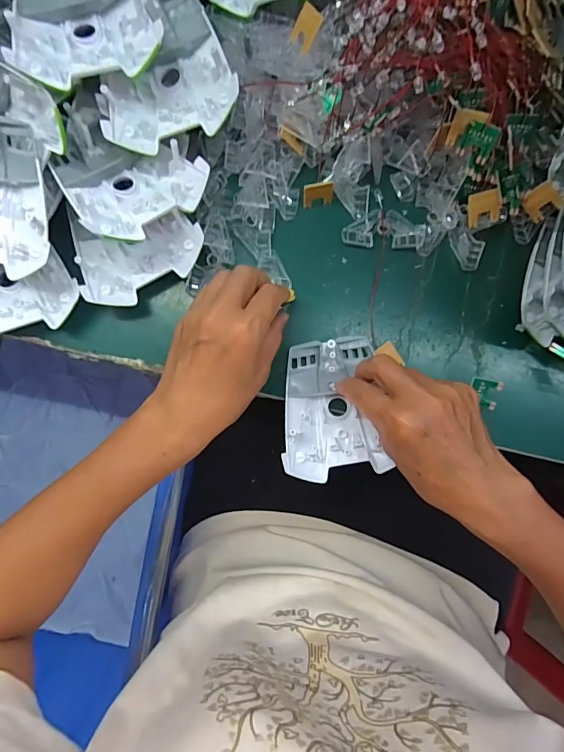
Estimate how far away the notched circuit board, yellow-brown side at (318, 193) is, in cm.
35.5
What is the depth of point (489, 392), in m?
0.340
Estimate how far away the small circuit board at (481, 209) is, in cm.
34.6
